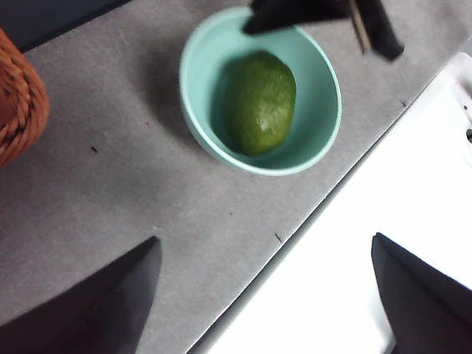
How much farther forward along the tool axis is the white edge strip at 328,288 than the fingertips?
I'd say 160 mm.

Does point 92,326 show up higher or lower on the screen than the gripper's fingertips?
In the image, point 92,326 appears lower than the gripper's fingertips.

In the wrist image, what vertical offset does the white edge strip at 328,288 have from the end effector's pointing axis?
Go 151 mm down.

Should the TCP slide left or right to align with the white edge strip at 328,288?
Going by the photo, right.

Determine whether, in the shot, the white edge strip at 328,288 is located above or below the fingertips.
The white edge strip at 328,288 appears below the fingertips in the shot.

